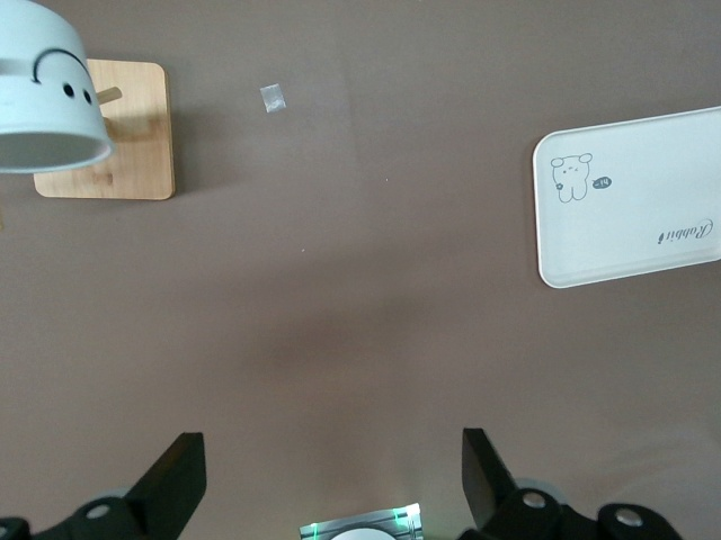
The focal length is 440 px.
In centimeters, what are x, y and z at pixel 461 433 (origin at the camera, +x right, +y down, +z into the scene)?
(15.1, 24.7, 67.7)

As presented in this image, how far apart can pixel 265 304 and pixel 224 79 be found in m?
0.289

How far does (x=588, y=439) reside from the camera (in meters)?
0.705

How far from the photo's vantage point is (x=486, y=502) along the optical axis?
0.120 meters

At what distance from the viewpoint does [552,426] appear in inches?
27.24

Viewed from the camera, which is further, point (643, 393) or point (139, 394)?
point (643, 393)

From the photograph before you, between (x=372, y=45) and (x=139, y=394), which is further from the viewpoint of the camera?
(x=139, y=394)

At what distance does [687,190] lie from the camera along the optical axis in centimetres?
62.0

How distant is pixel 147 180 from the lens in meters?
0.537

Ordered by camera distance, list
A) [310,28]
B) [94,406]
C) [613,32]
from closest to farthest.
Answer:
[310,28] < [613,32] < [94,406]

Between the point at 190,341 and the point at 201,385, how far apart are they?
0.067 metres

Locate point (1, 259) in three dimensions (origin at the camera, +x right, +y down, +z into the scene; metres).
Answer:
(-0.459, -0.020, 0.548)

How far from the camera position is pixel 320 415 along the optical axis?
0.645 meters

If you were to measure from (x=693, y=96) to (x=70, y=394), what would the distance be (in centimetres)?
94.9

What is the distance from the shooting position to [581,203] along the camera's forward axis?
608mm

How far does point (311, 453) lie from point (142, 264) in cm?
36.5

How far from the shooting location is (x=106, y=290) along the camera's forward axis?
0.571 metres

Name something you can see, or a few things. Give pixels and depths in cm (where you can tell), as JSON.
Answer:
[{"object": "tray", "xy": [630, 208], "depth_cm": 61.7}, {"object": "cup", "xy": [46, 107], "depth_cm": 26.4}, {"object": "rack", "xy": [118, 152]}]
